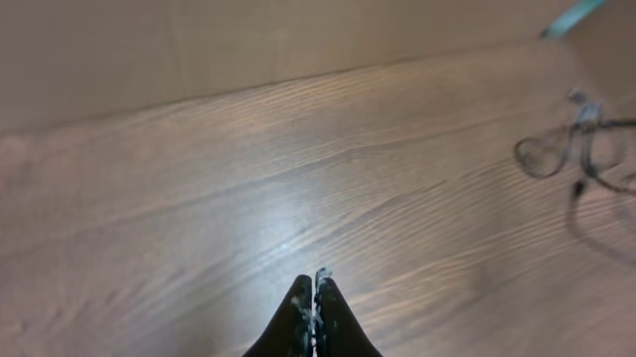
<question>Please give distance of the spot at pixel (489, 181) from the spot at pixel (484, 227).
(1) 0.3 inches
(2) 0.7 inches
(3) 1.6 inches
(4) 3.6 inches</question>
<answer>(4) 3.6 inches</answer>
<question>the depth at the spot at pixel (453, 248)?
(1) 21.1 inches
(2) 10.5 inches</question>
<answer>(1) 21.1 inches</answer>
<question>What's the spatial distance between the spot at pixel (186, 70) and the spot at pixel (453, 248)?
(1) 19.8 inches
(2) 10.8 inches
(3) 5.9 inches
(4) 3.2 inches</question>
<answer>(1) 19.8 inches</answer>
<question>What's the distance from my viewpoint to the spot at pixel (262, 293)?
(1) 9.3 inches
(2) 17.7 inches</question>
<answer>(2) 17.7 inches</answer>
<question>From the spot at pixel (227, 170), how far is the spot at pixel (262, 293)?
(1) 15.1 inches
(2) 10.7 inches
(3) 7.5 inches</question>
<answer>(3) 7.5 inches</answer>
